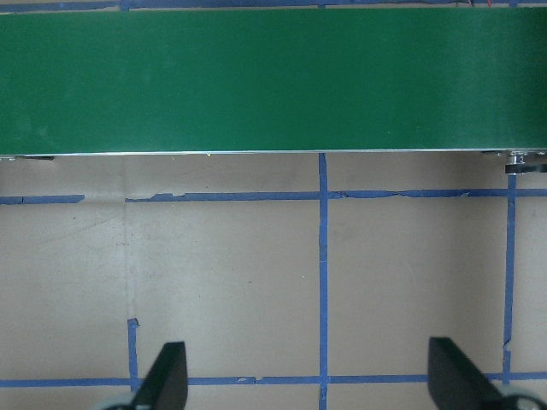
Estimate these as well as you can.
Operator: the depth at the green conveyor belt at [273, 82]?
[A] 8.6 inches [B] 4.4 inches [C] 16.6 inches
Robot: C
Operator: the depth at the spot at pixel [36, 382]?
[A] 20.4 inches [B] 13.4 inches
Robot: A
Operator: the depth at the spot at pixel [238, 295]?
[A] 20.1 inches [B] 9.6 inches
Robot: A
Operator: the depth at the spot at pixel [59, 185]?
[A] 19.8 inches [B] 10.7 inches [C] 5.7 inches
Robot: A
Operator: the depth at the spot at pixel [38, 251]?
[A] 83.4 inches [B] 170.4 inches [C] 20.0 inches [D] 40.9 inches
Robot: C
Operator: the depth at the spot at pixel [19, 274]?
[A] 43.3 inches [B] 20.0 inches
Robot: B
